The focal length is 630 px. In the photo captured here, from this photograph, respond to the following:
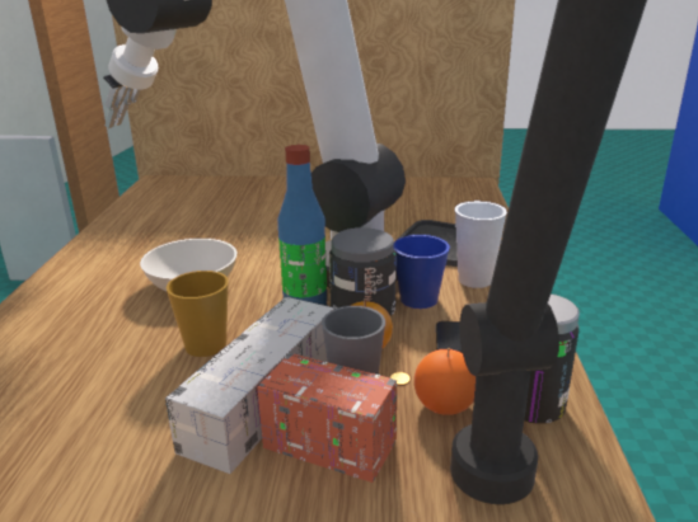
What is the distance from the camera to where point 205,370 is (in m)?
0.636

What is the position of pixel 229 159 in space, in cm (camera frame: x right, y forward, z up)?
(-26.2, 140.1, 22.3)

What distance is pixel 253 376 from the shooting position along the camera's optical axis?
62.4 cm

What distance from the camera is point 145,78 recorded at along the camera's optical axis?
1014mm

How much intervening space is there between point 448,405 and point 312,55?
477 mm

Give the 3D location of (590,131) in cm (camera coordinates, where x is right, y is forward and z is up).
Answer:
(14.3, 37.2, 7.7)

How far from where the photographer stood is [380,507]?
0.560 metres

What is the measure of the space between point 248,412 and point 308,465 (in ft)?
0.252

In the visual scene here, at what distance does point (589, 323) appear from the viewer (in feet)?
8.037

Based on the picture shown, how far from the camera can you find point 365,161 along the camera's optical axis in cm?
87.0

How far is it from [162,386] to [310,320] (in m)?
0.185

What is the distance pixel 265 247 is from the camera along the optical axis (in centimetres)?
106.8

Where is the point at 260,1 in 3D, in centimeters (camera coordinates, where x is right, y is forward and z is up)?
(-17.5, 125.6, 51.2)

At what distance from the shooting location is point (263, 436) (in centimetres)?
62.3

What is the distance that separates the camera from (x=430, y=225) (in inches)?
44.68

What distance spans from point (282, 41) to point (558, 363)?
928mm
